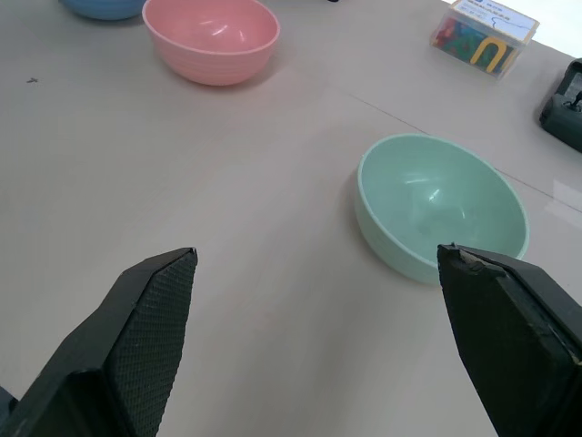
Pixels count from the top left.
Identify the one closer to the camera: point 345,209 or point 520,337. Between point 345,209 and point 520,337, the lens is nearest to point 520,337.
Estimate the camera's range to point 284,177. Point 284,177 is at a depth of 0.320 meters.
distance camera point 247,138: Measured from the camera, point 247,138 is 0.340 meters away.
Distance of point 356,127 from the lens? The distance between the camera and point 356,127 comes out to 0.385 meters.
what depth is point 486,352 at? The image puts point 486,352 at a depth of 0.075 meters.
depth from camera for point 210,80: The distance between the lens and point 210,80 is 0.357 meters.
